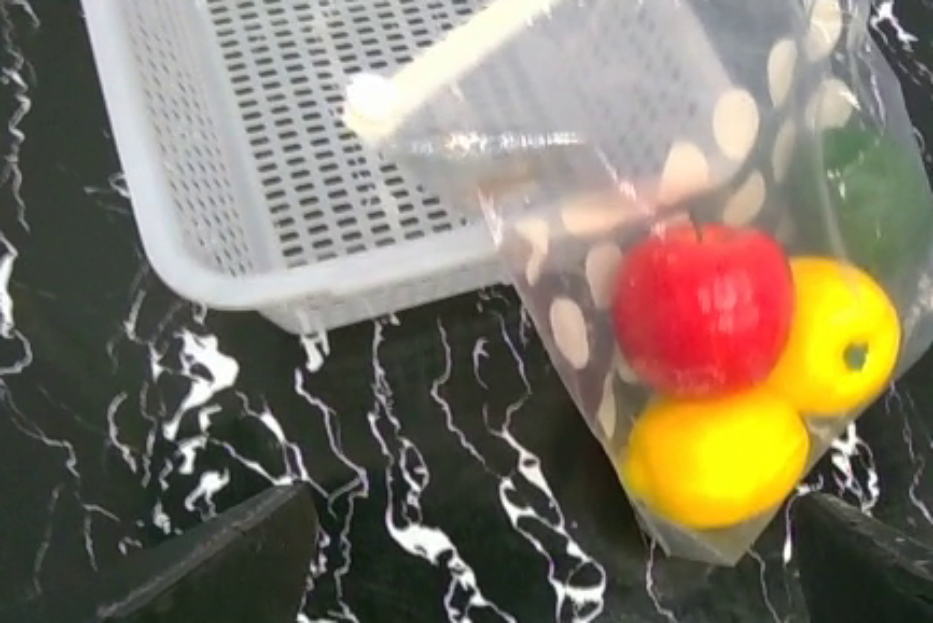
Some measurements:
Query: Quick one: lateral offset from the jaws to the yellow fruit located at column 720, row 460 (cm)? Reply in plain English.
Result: For the yellow fruit located at column 720, row 460: 6.6 centimetres right.
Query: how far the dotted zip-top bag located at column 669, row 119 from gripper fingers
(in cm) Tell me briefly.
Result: Close to 24.2 centimetres.
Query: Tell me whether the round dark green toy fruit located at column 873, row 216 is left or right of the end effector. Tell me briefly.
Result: Right, that's it.
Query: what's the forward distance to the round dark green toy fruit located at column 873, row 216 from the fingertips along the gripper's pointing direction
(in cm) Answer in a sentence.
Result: It's 24.0 centimetres.
